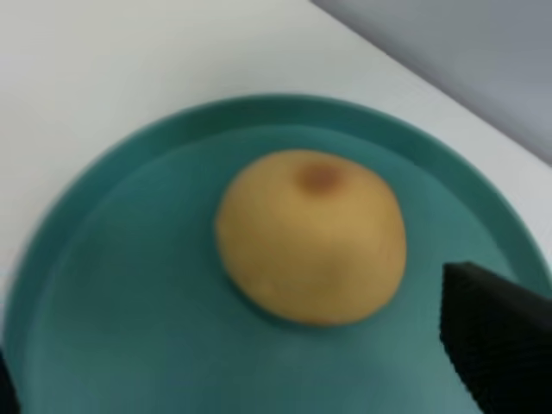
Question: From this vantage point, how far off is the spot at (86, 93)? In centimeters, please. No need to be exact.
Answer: About 29 centimeters.

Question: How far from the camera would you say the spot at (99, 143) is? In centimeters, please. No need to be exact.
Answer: About 28 centimeters.

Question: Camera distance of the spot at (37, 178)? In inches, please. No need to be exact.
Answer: About 11 inches.

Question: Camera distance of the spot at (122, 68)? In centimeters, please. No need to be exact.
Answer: About 30 centimeters.

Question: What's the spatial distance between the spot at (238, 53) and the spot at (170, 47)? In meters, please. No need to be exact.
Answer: About 0.04 meters.

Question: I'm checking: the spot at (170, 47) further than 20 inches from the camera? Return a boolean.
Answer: False

